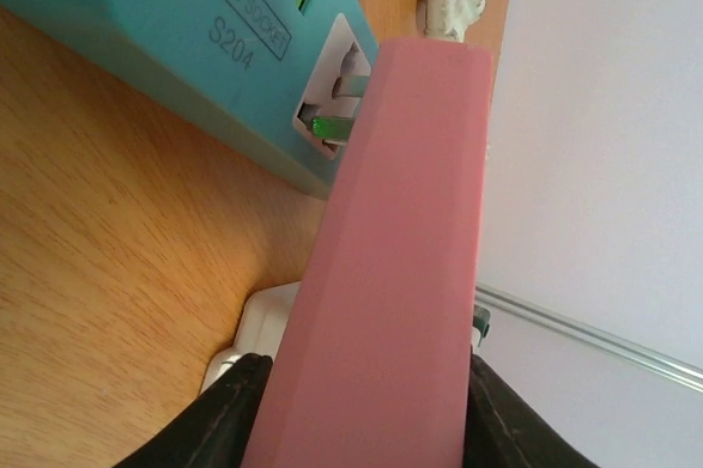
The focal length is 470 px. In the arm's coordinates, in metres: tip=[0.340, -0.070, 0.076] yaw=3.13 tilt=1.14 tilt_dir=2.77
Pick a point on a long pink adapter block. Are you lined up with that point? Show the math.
Long pink adapter block: pixel (361, 421)
Spot straight below the gripper: (101, 255)
Gap right in the image: about -0.015 m, after correcting for the viewing angle (in raw pixels, the point is right of the landing spot)
Gap up in the image: about 0.021 m, after correcting for the viewing angle (in raw pixels, the point is below the landing spot)
Image right, in the arm's axes = (cos(yaw), sin(yaw)) = (cos(3.13), sin(3.13)) = (-1.000, 0.012)
Image up, in the arm's axes = (-sin(yaw), cos(yaw)) = (-0.012, -1.000)
Move = gap right * image right + gap up * image up = -0.015 * (-1.000, 0.012) + 0.021 * (-0.012, -1.000) = (0.015, -0.021) m
Goal = tip + move = (0.340, -0.070) + (0.015, -0.021) = (0.355, -0.091) m
Length of the move = sqrt(0.015^2 + (-0.021)^2) = 0.026 m
Lined up (within 0.02 m)? 0.026 >= 0.02, so no
